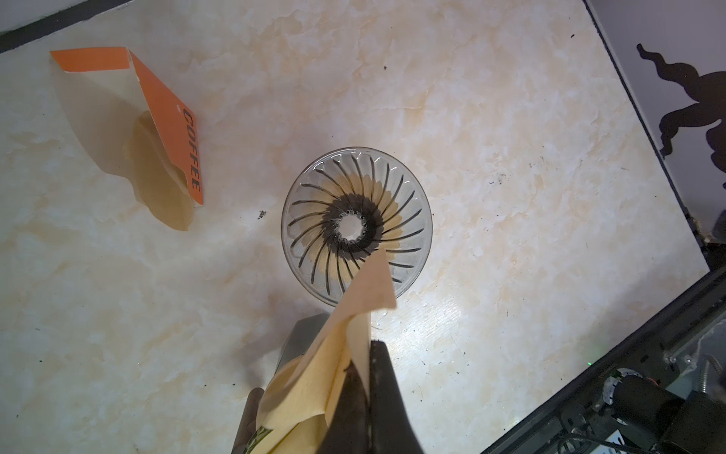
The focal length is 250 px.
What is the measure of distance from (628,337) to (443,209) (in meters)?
0.346

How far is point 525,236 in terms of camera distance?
1.213 feet

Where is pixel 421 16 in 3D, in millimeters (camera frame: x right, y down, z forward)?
(77, -266, 361)

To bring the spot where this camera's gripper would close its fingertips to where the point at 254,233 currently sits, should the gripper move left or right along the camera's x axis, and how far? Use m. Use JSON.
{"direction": "left", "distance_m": 0.142}

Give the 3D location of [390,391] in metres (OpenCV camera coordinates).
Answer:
(0.006, 0.045, 0.069)

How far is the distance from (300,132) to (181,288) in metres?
0.231

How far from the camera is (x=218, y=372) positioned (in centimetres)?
30.9

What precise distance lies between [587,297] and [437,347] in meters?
0.242

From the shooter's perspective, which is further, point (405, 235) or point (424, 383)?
point (424, 383)

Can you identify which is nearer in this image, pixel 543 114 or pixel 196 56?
pixel 196 56

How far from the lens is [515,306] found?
364mm

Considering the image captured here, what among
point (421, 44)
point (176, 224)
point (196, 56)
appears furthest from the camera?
point (421, 44)

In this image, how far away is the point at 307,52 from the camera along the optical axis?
1.108ft

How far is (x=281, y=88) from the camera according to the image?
331mm

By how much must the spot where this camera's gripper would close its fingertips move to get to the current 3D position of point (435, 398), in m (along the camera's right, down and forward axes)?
(0.093, 0.181, 0.250)

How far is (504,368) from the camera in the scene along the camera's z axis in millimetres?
358

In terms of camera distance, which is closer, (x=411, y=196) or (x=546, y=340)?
(x=411, y=196)

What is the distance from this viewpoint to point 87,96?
0.208m

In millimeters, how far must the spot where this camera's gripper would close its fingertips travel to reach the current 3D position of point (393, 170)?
134

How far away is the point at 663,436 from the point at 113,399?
0.646 meters

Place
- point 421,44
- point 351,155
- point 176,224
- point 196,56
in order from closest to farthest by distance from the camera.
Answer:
point 351,155 → point 176,224 → point 196,56 → point 421,44

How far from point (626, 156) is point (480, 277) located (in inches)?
11.87

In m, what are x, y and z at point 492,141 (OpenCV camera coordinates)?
(0.181, -0.101, 0.368)

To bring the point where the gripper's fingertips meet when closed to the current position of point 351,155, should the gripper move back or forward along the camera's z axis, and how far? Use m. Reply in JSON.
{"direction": "forward", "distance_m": 0.097}

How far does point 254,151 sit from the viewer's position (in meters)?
0.324

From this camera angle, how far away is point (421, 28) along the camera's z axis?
0.360 meters

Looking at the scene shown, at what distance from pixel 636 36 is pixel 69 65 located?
73.4 centimetres
